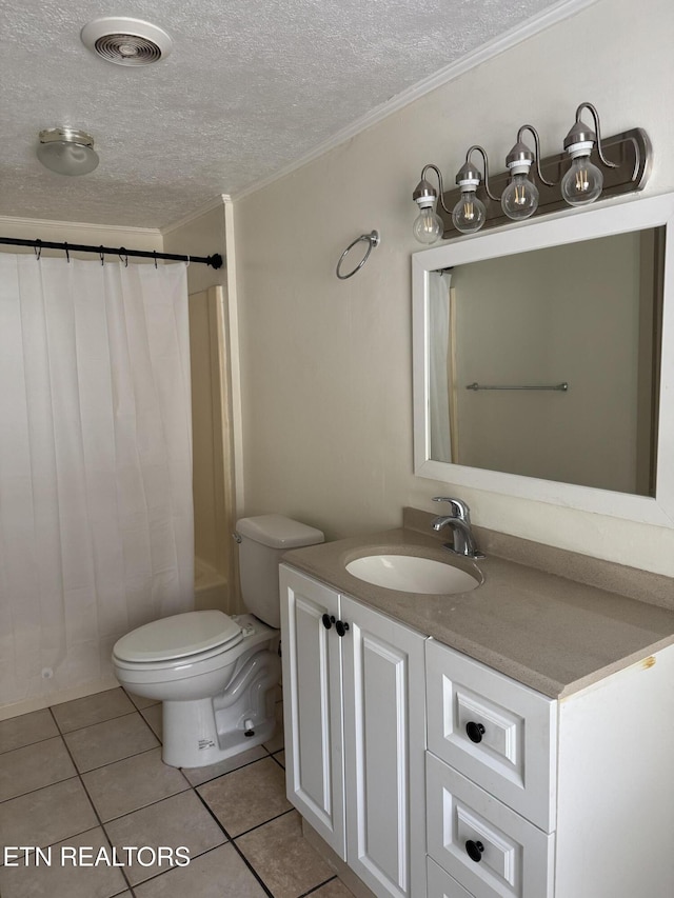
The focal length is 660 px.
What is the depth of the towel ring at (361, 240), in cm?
210.2
